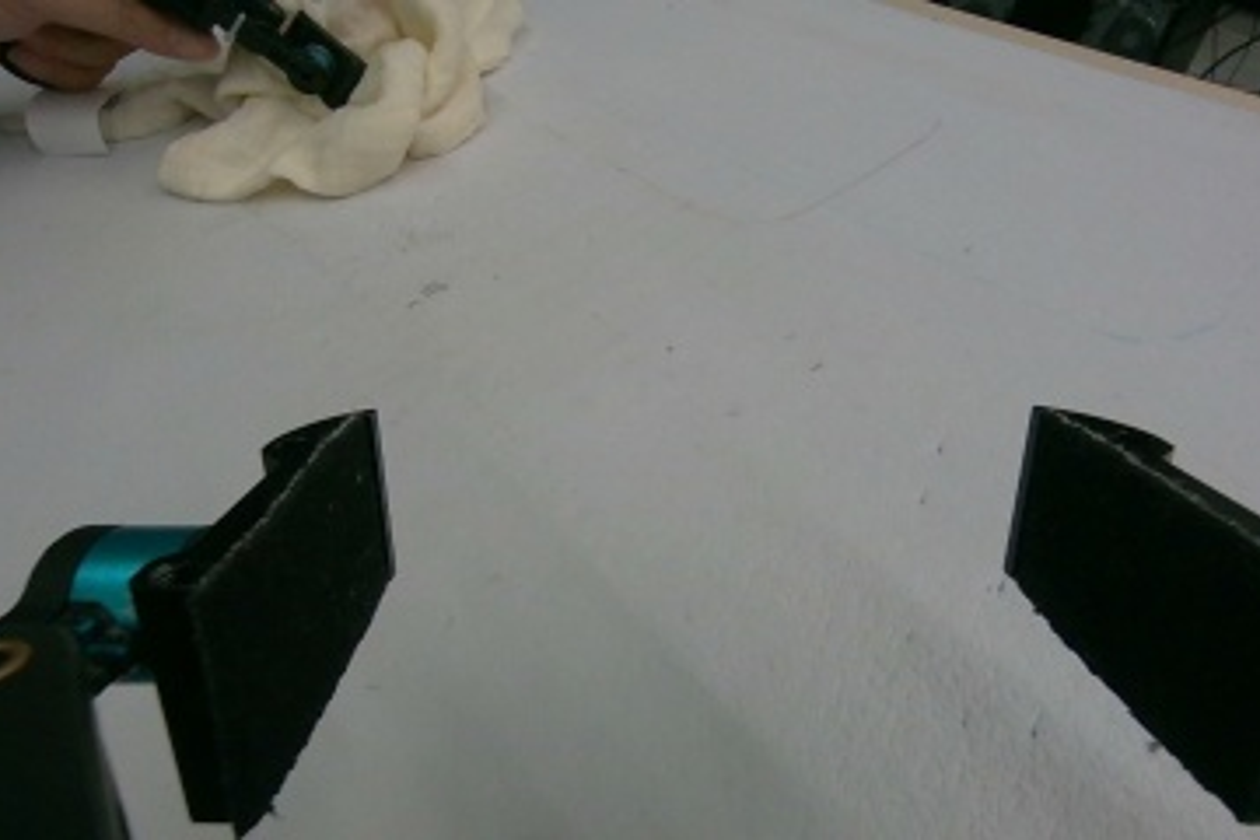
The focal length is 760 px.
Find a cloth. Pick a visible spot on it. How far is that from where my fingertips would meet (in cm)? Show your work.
Where the fingertips would meet: pixel (678, 463), depth: about 11.2 cm
Cloth: pixel (432, 43), depth: about 33.4 cm
Forward = object depth - fingertip depth = 33.4 - 11.2 = 22.2 cm
Right of the fingertips: about -9.1 cm
Down from the fingertips: about -17.2 cm
Straight-line distance = sqrt(forward^2 + right^2 + down^2) = sqrt(22.2^2 + (-9.1)^2 + (-17.2)^2) = 29.5 cm
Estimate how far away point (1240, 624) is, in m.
0.067
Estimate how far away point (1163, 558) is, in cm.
7.5
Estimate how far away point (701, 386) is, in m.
0.222
